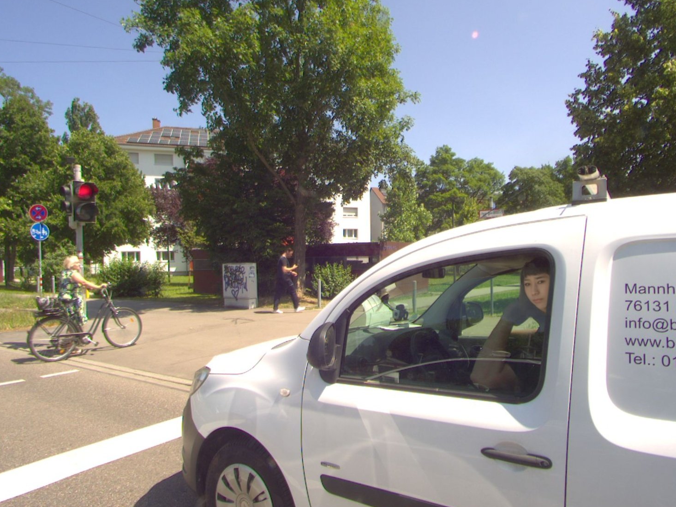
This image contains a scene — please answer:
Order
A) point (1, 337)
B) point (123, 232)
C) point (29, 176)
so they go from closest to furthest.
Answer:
point (1, 337) → point (123, 232) → point (29, 176)

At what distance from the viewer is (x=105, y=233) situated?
29.4 meters

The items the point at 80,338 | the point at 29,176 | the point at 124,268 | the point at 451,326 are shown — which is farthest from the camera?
the point at 29,176

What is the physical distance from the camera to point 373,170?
16185mm

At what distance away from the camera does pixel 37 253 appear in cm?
3064

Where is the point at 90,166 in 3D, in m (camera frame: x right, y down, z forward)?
(-15.49, -5.23, 29.09)

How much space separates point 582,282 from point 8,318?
13585 millimetres

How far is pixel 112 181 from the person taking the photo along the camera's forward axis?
96.9 ft

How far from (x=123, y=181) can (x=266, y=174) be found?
19059 millimetres

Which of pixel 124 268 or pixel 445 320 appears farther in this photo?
pixel 124 268

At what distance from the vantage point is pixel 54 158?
114 ft

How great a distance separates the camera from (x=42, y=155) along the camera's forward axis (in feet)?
114

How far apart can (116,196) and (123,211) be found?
113 cm

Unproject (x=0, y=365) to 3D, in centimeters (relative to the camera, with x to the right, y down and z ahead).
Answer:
(-535, 171, 731)

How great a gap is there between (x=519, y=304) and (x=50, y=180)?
37448mm

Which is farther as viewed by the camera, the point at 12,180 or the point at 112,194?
the point at 12,180

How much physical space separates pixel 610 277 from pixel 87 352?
8.68 m

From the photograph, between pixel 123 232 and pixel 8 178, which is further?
pixel 8 178

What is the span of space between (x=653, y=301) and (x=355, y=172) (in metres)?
13.8

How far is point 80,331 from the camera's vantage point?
802 centimetres

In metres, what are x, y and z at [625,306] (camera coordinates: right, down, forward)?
(0.93, 0.16, 1.44)

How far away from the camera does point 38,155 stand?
3506 centimetres

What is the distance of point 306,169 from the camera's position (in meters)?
15.5
